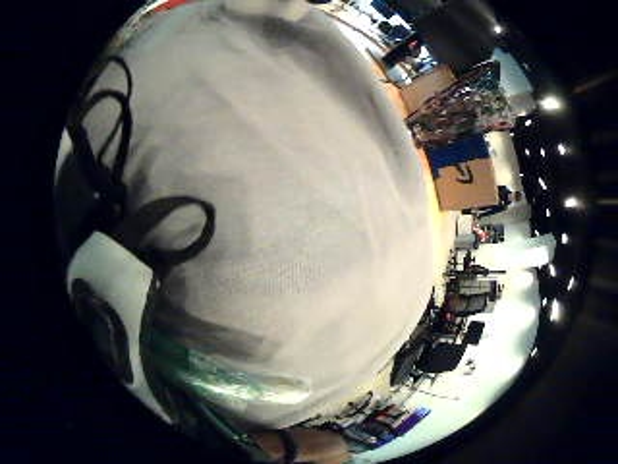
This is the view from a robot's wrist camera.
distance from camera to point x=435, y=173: 0.318 m
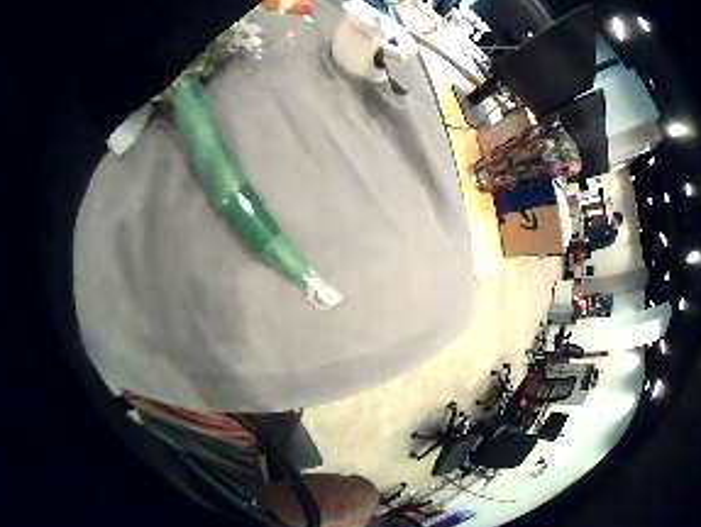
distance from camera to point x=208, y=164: 0.117 m
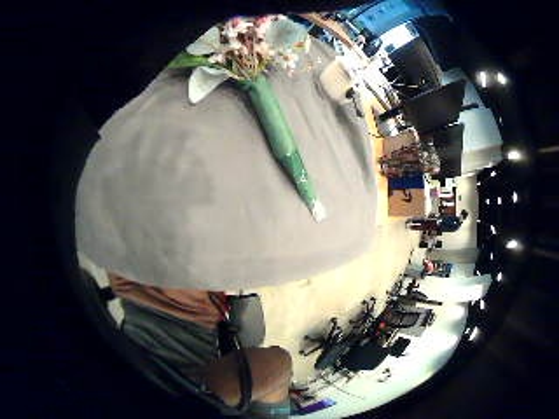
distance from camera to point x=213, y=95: 0.154 m
